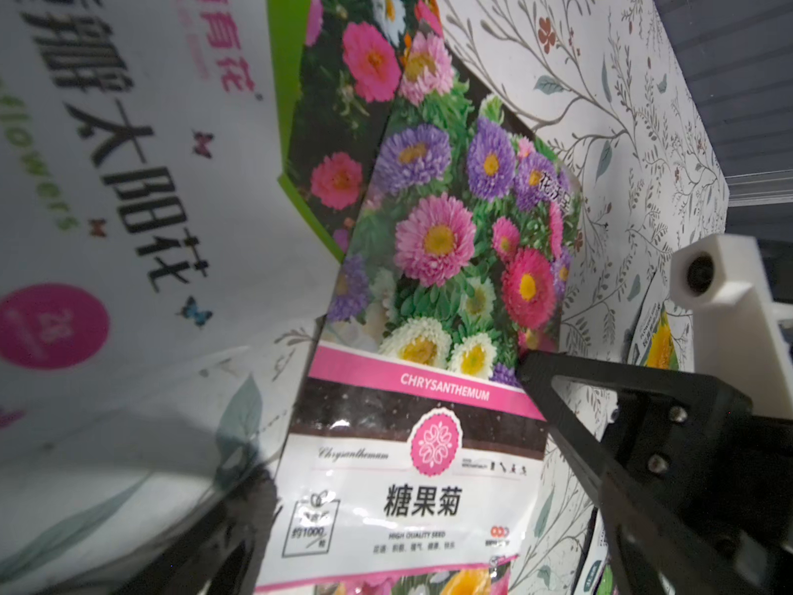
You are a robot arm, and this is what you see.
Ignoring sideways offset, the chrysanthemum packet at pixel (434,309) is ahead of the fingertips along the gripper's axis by 54 mm.
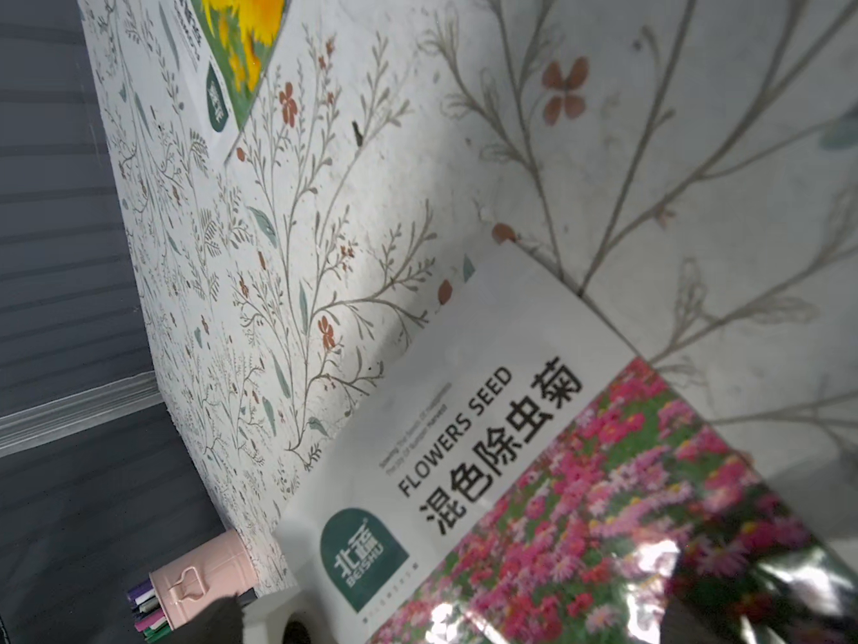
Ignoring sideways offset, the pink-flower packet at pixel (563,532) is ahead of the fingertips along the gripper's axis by 22 mm.
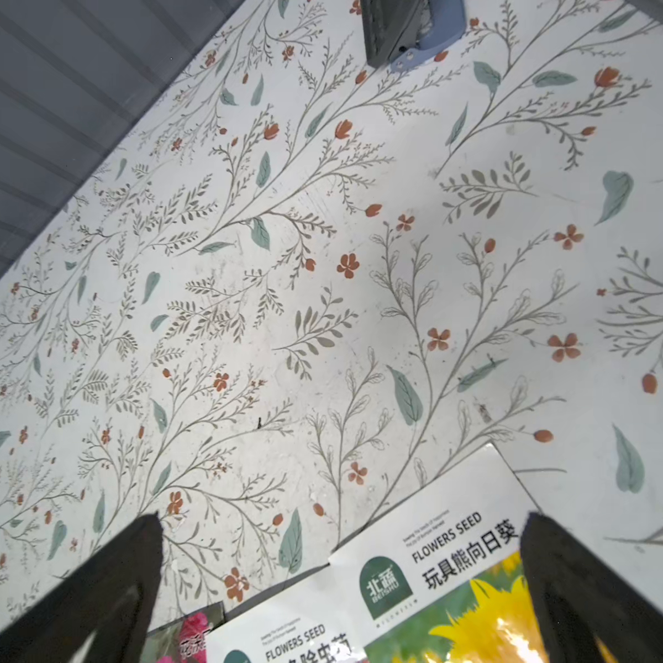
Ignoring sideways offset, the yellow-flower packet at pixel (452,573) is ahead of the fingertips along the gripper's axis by 53 mm.
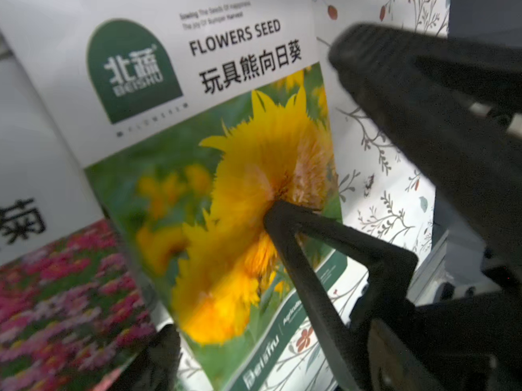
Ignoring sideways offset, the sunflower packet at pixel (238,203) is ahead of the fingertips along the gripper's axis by 36 mm.
